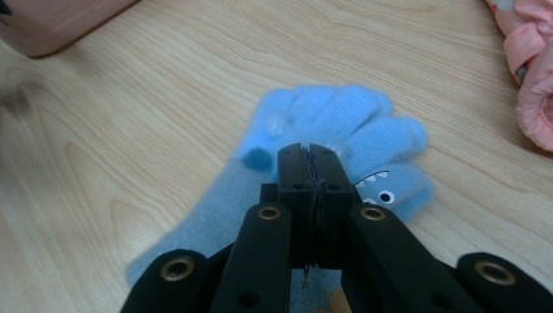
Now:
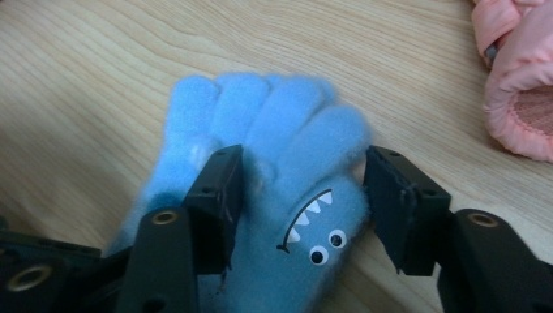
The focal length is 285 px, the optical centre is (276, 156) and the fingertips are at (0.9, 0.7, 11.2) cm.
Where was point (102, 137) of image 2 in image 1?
[189, 127]
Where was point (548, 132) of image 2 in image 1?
out of view
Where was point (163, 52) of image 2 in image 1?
[240, 64]
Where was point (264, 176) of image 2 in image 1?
[338, 153]
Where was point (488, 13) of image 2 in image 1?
[518, 41]
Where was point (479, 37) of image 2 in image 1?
[510, 60]
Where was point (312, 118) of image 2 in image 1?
[372, 119]
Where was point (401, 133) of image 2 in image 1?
[444, 134]
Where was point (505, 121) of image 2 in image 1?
[536, 122]
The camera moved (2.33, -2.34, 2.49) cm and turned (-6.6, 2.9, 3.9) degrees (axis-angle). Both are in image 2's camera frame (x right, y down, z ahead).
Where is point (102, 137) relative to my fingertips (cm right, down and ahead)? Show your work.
In image 1: (189, 127)
Lens distortion: small
Without the rotation = (189, 127) rotated by (6.6, -2.9, -3.9) degrees = (168, 99)
Parallax in x = 168 − 102 = 66 px
Pixels from centre = 168 − 276 = -108 px
Depth = (focal length × move right − pixels from centre × move ahead) / parallax = (285 × 2.33 − (-108) × 2.49) / 66 = (664.05 − (-268.92)) / 66 = 932.97 / 66 = 14.1 cm
Right of the camera = (x − centre x) × depth / focal length = (102 − 276) × 14.1 / 285 = -8.6 cm
Down from the camera = (y − centre y) × depth / focal length = (137 − 156) × 14.1 / 285 = -0.9 cm
From the fingertips = (right, down, depth) − fingertips = (-8.6, -0.9, 14.1) − (0.9, 0.7, 11.2) = (-9.5, -1.6, 2.9) cm
If I closed now, would that point be between the fingertips? no
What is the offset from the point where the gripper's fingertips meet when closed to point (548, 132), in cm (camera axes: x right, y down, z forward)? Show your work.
In image 1: out of view, so can't triangulate
Depth by eye ≈ 9.5 cm
Right of the camera = (x − centre x) × depth / focal length = (548 − 276) × 9.5 / 285 = 9.1 cm
Down from the camera = (y − centre y) × depth / focal length = (132 − 156) × 9.5 / 285 = -0.8 cm
From the fingertips = (right, down, depth) − fingertips = (9.1, -0.8, 9.5) − (0.9, 0.7, 11.2) = (8.2, -1.5, -1.7) cm
If I closed now, would that point be between the fingertips? no
